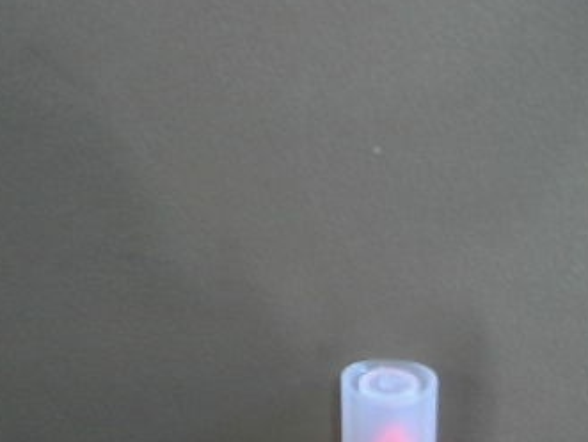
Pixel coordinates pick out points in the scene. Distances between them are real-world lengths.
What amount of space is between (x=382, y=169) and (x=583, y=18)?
3.9 cm

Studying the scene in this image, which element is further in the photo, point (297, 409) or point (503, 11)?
point (297, 409)

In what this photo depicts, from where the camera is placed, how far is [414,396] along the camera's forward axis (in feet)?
0.43

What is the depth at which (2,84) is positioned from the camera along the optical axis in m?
0.13

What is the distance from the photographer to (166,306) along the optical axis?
141 mm

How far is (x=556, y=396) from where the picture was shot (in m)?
0.14

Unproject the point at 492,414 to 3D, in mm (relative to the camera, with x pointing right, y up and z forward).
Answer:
(35, -34, 144)

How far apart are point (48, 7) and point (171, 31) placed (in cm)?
1.9

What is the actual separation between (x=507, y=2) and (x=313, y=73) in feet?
0.10

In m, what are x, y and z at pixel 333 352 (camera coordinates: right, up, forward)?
(0.007, -0.022, 0.142)

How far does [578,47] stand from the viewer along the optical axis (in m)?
0.13

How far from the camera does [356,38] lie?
127 millimetres

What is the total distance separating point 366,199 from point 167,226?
3.3 centimetres

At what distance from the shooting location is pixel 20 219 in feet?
0.45

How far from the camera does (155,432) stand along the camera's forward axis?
0.486ft

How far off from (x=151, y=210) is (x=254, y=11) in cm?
3.6

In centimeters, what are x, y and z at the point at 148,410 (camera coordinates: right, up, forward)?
(-2.5, -3.3, 14.7)

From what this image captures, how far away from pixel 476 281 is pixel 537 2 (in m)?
0.05

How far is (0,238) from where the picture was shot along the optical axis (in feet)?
0.46
